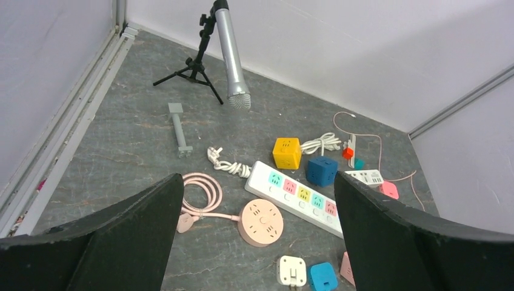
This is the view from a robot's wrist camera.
Operator: Operator question: is the silver microphone on the right of the gripper? Return JSON.
Robot: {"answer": false}
Operator: Report the depth value at the silver microphone. Use cm. No need to be exact. Return JSON.
Robot: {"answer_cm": 52}
